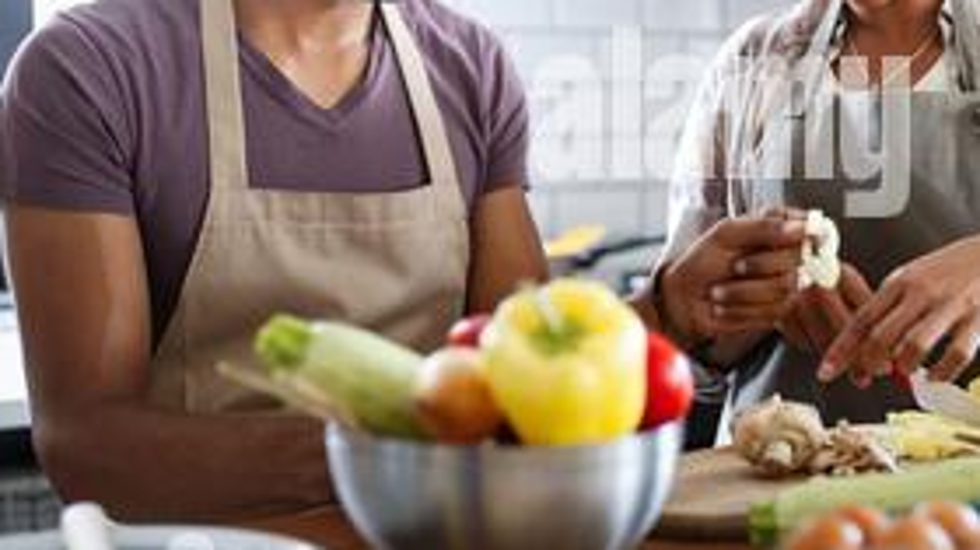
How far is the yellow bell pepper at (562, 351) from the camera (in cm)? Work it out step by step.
Endpoints: (480, 362), (647, 362)
Actual size ≈ 10.3 cm
Size in the image = 647 - 480 = 167 px
Focal length ≈ 1650 px
Depth = focal length * actual size / size in the image = 1650 * 10.3 / 167 = 101.8 cm
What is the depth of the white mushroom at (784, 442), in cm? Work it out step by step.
Endpoints: (731, 436), (826, 436)
Actual size ≈ 8.5 cm
Size in the image = 826 - 731 = 95 px
Depth = focal length * actual size / size in the image = 1650 * 8.5 / 95 = 147.6 cm
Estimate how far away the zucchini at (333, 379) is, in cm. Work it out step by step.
Endpoints: (254, 342), (419, 397)
Actual size ≈ 11.0 cm
Size in the image = sqrt((419 - 254)^2 + (397 - 342)^2) = 174 px
Depth = focal length * actual size / size in the image = 1650 * 11.0 / 174 = 104.3 cm
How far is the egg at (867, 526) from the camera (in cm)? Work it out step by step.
Endpoints: (842, 517), (890, 517)
Actual size ≈ 3.1 cm
Size in the image = 890 - 842 = 48 px
Depth = focal length * actual size / size in the image = 1650 * 3.1 / 48 = 106.6 cm
